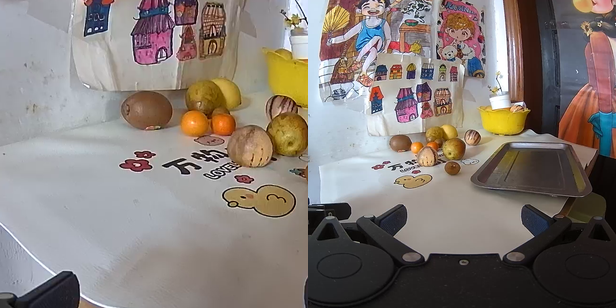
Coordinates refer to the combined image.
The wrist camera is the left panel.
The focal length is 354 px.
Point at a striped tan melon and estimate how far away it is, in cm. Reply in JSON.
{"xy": [250, 146], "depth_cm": 34.6}
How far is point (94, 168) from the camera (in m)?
0.322
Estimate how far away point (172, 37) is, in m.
0.486
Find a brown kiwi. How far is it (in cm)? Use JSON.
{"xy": [147, 109], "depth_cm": 41.9}
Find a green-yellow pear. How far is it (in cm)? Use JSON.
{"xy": [289, 134], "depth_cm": 37.9}
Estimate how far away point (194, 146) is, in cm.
40.3
